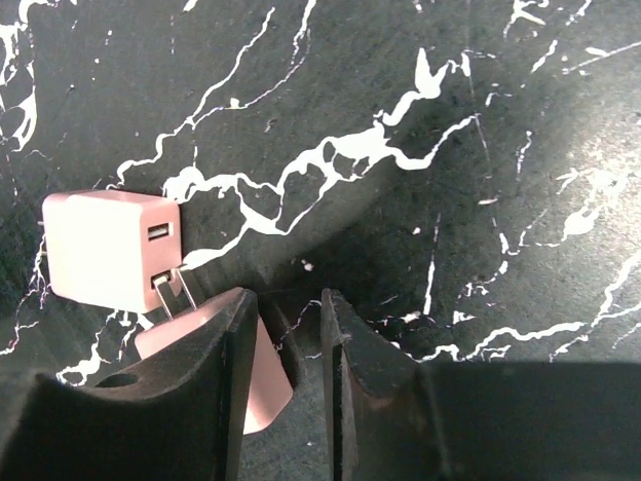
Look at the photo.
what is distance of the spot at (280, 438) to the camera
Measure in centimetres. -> 17.4 cm
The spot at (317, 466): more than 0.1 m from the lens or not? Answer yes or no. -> yes
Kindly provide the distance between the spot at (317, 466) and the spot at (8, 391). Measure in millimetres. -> 154 mm
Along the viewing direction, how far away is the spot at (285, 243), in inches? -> 6.1 in
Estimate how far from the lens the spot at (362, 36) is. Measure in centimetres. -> 13.1 cm
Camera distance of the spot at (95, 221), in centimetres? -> 15.4 cm
